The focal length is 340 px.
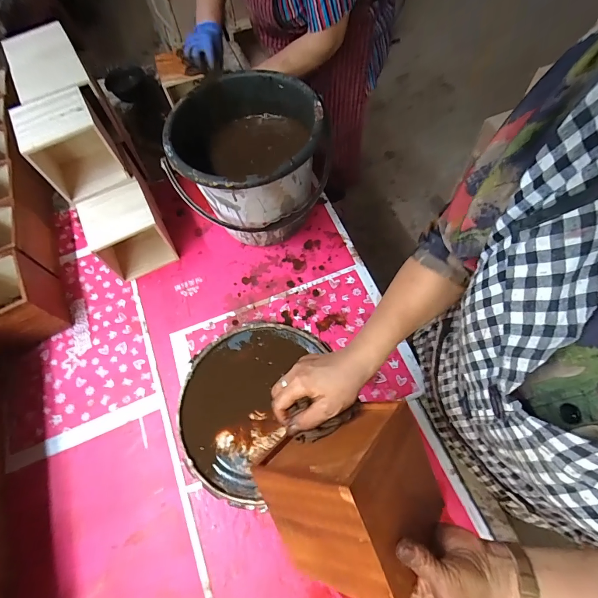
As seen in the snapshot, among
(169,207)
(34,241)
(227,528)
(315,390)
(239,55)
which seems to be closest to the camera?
(315,390)

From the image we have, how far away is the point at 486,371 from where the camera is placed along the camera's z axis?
0.907ft

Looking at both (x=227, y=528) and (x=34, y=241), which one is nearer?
(x=227, y=528)

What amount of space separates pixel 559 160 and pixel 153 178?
850 millimetres

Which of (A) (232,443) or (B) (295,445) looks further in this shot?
(A) (232,443)

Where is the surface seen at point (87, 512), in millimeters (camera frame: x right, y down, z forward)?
(-337, 341, 536)

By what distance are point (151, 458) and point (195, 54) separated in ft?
2.728

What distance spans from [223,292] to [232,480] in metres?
0.345

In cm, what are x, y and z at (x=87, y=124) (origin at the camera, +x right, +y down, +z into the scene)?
(-34.9, -28.9, 55.6)

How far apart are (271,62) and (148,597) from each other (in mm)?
1012

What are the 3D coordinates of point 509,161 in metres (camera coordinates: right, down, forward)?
(0.163, -0.106, 0.260)

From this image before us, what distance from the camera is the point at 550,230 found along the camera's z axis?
8.48 inches

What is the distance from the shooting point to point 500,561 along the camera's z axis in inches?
11.85

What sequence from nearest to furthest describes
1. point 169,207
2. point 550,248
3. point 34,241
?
point 550,248
point 34,241
point 169,207

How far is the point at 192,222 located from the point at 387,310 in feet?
1.795

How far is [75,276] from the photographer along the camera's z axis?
0.728 meters

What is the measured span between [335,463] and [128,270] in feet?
1.992

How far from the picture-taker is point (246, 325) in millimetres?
645

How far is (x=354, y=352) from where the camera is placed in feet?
1.239

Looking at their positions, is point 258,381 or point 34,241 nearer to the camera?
point 258,381

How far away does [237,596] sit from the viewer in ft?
1.602

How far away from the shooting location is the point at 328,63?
0.774 m

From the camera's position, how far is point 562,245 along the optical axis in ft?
0.696
